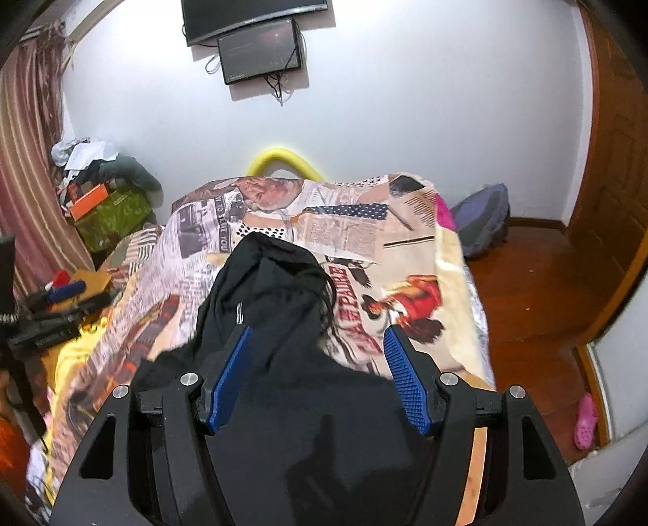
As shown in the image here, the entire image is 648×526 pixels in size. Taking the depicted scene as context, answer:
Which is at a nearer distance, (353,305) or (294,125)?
(353,305)

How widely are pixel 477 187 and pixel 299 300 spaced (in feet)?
4.72

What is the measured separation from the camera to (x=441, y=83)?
87.0 cm

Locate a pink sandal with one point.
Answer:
[585, 421]

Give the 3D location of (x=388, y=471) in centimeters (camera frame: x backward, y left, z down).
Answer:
(-16.4, -6.6, 18.7)

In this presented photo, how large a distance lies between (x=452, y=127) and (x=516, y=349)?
1119mm

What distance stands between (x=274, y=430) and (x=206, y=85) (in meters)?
1.47

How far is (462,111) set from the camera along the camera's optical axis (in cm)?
94.8

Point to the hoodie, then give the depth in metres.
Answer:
[275, 283], 0.361 metres

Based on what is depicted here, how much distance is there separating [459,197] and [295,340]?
4.750ft

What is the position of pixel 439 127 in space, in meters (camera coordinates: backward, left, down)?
(-1.040, -0.641, -0.730)

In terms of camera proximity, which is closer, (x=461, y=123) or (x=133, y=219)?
(x=461, y=123)

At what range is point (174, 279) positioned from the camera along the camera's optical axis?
0.49 metres

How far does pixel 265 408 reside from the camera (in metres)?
0.24

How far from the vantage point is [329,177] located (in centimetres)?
132.8

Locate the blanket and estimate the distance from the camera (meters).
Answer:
(405,251), 0.535 meters

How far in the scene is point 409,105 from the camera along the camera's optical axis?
991 mm

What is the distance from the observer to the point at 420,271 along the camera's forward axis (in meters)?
0.50

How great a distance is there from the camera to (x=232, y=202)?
60.8cm

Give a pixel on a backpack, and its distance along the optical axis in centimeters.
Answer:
[481,223], 104.8 centimeters
